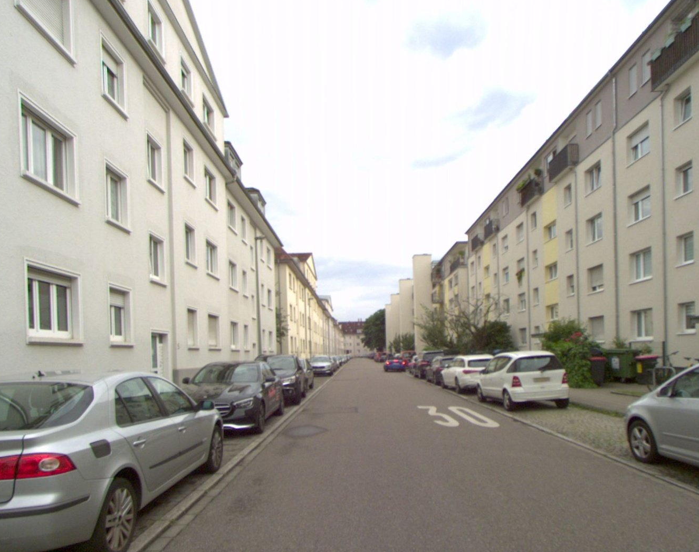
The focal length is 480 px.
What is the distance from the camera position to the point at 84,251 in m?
11.2

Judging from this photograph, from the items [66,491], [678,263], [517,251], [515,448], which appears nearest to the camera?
[66,491]

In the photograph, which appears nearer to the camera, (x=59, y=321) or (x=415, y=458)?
(x=415, y=458)

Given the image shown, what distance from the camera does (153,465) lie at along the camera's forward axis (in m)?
4.16

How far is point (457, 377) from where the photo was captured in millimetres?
17958

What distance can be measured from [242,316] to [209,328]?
6418 mm

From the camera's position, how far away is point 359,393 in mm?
19287

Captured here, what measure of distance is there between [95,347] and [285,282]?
33.7 m

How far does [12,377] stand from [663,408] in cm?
1031

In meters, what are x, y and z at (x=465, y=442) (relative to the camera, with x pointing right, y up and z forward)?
(2.15, -3.08, 8.43)

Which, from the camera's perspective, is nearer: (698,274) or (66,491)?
(66,491)

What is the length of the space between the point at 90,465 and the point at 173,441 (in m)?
1.57

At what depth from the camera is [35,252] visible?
31.3 feet

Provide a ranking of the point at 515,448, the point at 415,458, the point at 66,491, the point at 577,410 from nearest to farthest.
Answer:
the point at 66,491 → the point at 415,458 → the point at 515,448 → the point at 577,410

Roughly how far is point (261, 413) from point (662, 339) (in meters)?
18.7

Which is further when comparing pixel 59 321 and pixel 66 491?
pixel 59 321

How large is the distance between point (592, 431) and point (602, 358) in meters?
9.12

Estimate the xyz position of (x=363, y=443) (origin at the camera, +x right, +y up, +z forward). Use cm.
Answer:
(26, -310, 848)

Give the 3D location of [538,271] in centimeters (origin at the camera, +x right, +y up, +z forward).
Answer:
(1358, 12, 3473)

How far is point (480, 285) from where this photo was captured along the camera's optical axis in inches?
2020

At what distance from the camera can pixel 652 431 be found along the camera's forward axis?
6112 mm

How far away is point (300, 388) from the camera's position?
1457cm

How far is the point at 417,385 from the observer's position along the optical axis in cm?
2396
